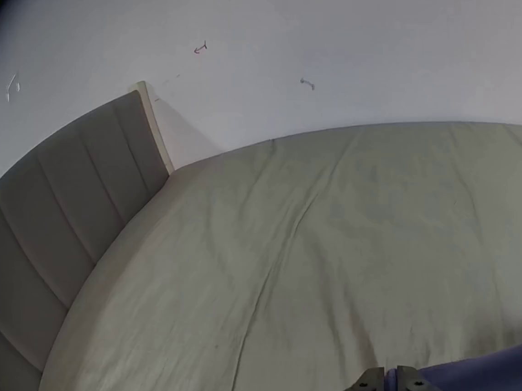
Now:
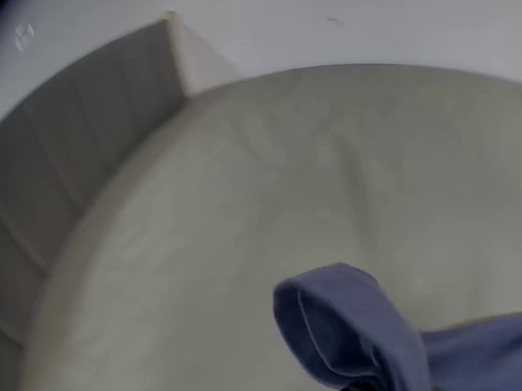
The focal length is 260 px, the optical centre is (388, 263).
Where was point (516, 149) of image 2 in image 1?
out of view
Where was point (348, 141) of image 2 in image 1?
[324, 234]
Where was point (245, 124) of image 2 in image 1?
[215, 214]
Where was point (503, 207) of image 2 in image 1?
[518, 303]
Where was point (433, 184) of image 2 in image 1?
[430, 288]
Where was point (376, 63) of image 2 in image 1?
[356, 125]
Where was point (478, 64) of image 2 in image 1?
[463, 110]
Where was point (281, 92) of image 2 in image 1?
[256, 170]
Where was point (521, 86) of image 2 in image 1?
[511, 127]
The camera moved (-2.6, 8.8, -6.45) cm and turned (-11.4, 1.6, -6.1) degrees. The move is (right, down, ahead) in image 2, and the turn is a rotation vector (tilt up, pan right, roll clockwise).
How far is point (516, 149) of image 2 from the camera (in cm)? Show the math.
Match in image 1: out of view, so can't triangulate
Depth by eye ≈ 46.4 cm
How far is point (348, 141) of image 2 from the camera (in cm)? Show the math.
Match in image 1: (324, 234)
Lens distortion: too large to triangulate
Depth by eye ≈ 41.7 cm
